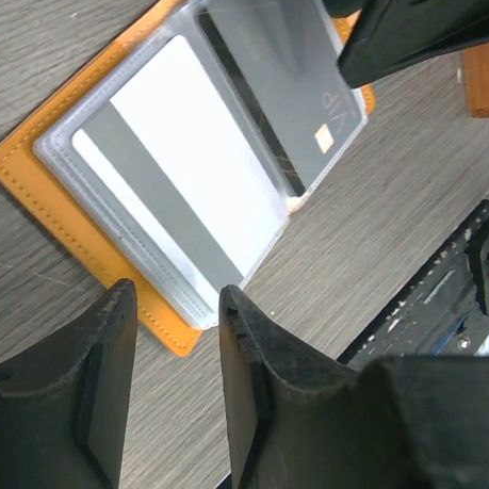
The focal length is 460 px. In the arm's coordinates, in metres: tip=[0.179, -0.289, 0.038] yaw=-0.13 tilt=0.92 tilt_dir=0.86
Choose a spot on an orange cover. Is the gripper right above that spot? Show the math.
Orange cover: pixel (18, 168)
Going straight down, the gripper lands at: (156, 284)
Error right in the picture ≈ -0.042 m
Error up in the picture ≈ 0.039 m
Picture right, in the arm's axes = (cos(yaw), sin(yaw)) = (cos(-0.13), sin(-0.13)) = (0.992, -0.130)
Picture up, in the arm's axes = (-sin(yaw), cos(yaw)) = (0.130, 0.992)
Move = error right × picture right + error up × picture up = -0.042 × (0.992, -0.130) + 0.039 × (0.130, 0.992) = (-0.037, 0.044) m
Target = tip + move = (0.179, -0.289) + (-0.037, 0.044) = (0.142, -0.245) m
Distance to move = √((-0.037)² + 0.044²) = 0.057 m
Lined up (within 0.02 m)? 0.057 ≥ 0.02, so no
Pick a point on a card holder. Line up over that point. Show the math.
Card holder: pixel (49, 179)
Going straight down, the gripper lands at: (156, 284)
Error right in the picture ≈ -0.034 m
Error up in the picture ≈ 0.036 m
Picture right, in the arm's axes = (cos(yaw), sin(yaw)) = (cos(-0.13), sin(-0.13)) = (0.992, -0.130)
Picture up, in the arm's axes = (-sin(yaw), cos(yaw)) = (0.130, 0.992)
Move = error right × picture right + error up × picture up = -0.034 × (0.992, -0.130) + 0.036 × (0.130, 0.992) = (-0.029, 0.040) m
Target = tip + move = (0.179, -0.289) + (-0.029, 0.040) = (0.150, -0.249) m
Distance to move = √((-0.029)² + 0.040²) = 0.049 m
Already lined up (within 0.02 m)? 0.049 ≥ 0.02, so no
